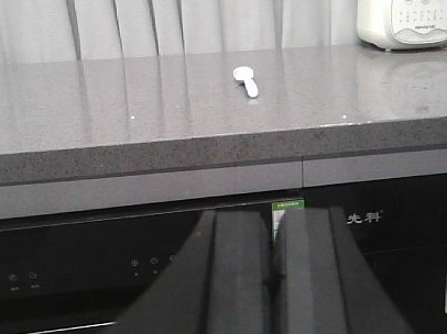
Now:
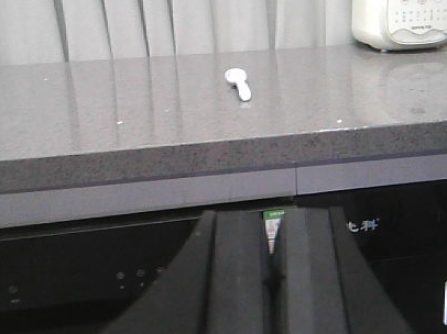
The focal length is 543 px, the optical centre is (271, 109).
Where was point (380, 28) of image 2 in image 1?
[384, 27]
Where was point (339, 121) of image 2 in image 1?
[344, 116]
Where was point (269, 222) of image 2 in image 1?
[276, 213]
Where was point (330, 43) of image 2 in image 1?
[336, 42]
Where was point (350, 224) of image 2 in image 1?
[354, 216]
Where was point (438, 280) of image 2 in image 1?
[440, 271]
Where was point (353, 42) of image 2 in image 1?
[358, 41]
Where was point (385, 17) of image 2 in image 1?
[390, 16]
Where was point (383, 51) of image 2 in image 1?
[388, 50]
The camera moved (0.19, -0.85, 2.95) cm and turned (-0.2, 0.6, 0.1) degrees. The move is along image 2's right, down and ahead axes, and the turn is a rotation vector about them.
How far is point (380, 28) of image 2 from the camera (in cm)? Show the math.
In image 1: (384, 27)
Lens distortion: small
With the camera's turn undone = (384, 27) rotated by (0.2, -0.6, -0.1) degrees = (378, 25)
Disparity in y = 25 - 28 = -3 px, too small to triangulate
Estimated depth: about 114.8 cm
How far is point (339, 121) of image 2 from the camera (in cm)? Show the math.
In image 1: (344, 116)
Lens distortion: small
With the camera's turn undone = (344, 116) rotated by (0.2, -0.6, -0.1) degrees = (338, 114)
Disparity in y = 114 - 121 = -7 px, too small to triangulate
Estimated depth: about 72.4 cm
